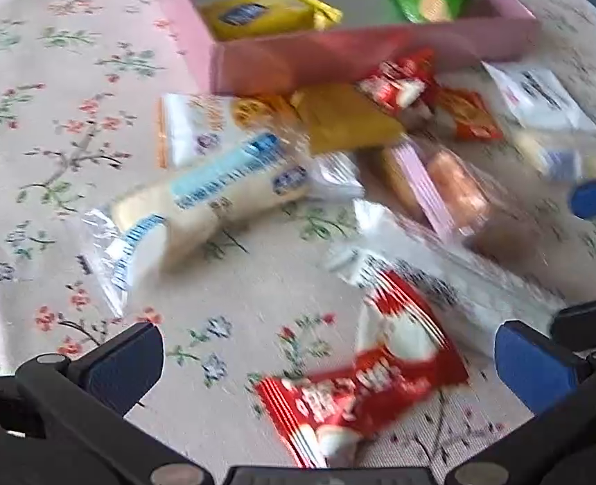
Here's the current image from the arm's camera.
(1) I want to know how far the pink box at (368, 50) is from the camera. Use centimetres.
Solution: 28.7 centimetres
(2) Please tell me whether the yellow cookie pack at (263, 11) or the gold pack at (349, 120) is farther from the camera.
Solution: The yellow cookie pack
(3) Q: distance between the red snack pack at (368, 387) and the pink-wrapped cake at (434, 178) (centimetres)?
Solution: 9.7 centimetres
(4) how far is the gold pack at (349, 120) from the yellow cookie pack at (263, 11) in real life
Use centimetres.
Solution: 12.6 centimetres
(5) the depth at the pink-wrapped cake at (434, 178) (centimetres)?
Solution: 22.3 centimetres
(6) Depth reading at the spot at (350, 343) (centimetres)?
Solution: 21.1 centimetres
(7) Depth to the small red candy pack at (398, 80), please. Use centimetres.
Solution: 26.5 centimetres
